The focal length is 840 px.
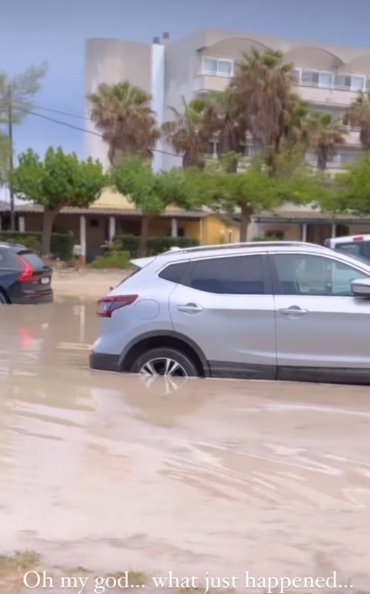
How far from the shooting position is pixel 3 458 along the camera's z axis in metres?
5.96

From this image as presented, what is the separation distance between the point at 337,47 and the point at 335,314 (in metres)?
50.7

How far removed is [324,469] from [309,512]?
901mm

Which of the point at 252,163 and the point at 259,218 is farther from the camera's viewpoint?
the point at 259,218

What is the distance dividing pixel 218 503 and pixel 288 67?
137ft

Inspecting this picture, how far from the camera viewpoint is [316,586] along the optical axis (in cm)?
387

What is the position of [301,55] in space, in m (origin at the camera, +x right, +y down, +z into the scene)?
(7.51, -15.55, 53.91)

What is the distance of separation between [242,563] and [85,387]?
4.63 metres

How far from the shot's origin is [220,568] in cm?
405

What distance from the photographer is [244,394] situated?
802 centimetres

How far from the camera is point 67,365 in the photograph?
34.0 ft

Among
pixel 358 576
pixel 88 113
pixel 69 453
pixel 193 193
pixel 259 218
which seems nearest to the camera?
pixel 358 576

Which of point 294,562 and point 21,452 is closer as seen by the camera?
point 294,562

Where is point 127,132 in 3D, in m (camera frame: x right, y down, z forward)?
(-3.27, -9.31, 47.31)

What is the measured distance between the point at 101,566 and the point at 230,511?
1.10 meters

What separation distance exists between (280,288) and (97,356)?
6.69 feet

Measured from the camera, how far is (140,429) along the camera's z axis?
6.84m

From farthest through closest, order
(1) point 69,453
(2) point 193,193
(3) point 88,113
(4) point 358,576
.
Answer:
(3) point 88,113 > (2) point 193,193 > (1) point 69,453 > (4) point 358,576

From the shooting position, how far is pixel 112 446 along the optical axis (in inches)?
249

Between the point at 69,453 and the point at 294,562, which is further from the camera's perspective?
the point at 69,453

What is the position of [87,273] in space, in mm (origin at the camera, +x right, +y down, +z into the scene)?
(-3854, -942, 33125)

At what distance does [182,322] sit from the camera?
8.34 meters

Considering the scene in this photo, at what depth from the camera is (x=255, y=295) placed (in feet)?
27.4
